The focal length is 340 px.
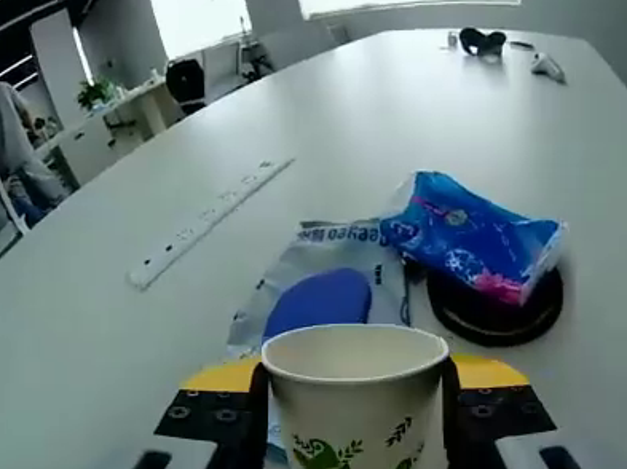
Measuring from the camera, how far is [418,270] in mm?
270

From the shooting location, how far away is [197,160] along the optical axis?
609 millimetres

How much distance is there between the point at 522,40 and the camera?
3.238 feet

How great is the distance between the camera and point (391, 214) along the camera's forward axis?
0.28m

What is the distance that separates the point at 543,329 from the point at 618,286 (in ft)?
0.29

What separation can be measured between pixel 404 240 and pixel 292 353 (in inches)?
6.30

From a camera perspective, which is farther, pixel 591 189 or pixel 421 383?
pixel 591 189

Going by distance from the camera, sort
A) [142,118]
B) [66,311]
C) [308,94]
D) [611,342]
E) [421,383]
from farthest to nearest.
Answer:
[142,118], [308,94], [66,311], [611,342], [421,383]

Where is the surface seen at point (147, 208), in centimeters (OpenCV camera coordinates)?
(-27.1, -4.0, 50.1)

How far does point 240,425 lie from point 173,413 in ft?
0.06

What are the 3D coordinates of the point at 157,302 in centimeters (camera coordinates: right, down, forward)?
(-16.3, 7.1, 32.0)

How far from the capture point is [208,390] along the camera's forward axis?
88mm

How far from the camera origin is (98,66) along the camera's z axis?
464.3 centimetres

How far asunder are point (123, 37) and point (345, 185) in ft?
17.60

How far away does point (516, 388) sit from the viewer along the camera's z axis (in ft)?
0.24

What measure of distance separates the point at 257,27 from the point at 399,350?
3.30 meters

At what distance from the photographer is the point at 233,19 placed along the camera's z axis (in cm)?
280.6

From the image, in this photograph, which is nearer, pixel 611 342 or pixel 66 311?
pixel 611 342

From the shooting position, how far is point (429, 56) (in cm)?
90.5

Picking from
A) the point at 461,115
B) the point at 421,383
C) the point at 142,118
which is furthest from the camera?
the point at 142,118

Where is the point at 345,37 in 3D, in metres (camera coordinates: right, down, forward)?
(0.219, -1.505, 2.262)

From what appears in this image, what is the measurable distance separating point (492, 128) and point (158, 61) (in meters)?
4.60

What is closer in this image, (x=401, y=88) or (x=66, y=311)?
(x=66, y=311)
